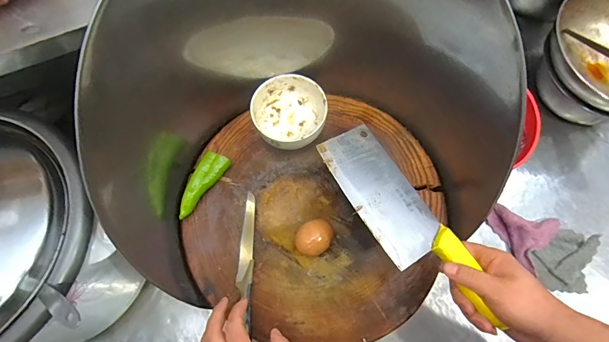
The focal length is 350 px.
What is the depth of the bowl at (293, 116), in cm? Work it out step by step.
Edge pixels: (249, 111), (327, 111)
Actual span ≈ 11.5 cm
Span in pixels = 327 - 249 = 78 px
Depth = focal length × actual span / span in pixels = 350 × 11.5 / 78 = 51.6 cm
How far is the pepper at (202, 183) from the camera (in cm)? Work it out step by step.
Edge pixels: (226, 156), (179, 218)
Actual span ≈ 11.1 cm
Span in pixels = √((226 - 179)² + (218 - 156)²) = 78 px
Depth = focal length × actual span / span in pixels = 350 × 11.1 / 78 = 49.8 cm
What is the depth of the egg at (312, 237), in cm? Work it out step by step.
Edge pixels: (295, 237), (333, 237)
Actual span ≈ 5.1 cm
Span in pixels = 333 - 295 = 38 px
Depth = focal length × actual span / span in pixels = 350 × 5.1 / 38 = 47.0 cm
